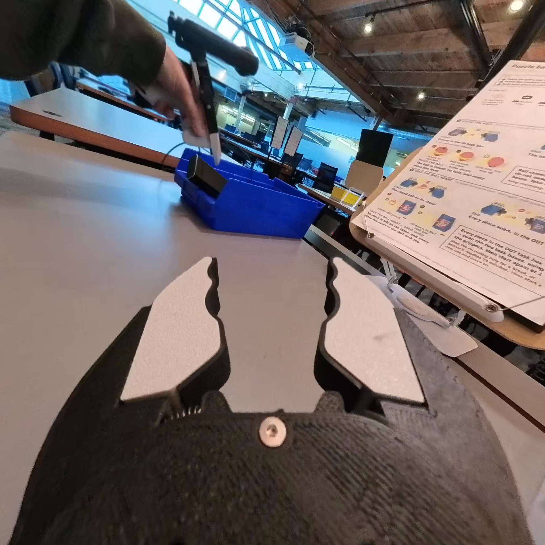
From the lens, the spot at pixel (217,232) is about 431 millimeters away.
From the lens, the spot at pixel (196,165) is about 431 millimeters away.
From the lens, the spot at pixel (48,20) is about 226 millimeters away.
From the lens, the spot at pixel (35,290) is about 188 millimeters away.
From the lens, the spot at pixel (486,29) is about 3251 millimeters away.
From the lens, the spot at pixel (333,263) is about 117 millimeters away.
